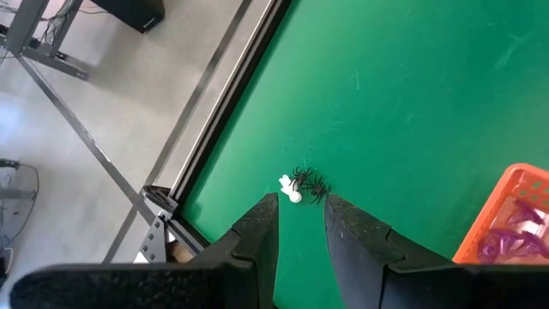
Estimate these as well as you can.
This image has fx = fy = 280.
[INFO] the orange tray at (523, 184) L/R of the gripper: Right.
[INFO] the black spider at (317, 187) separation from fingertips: 8.4 in.
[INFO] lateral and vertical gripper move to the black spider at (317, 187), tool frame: 1.4 in to the right, 3.4 in down.
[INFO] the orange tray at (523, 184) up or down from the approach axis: Down.
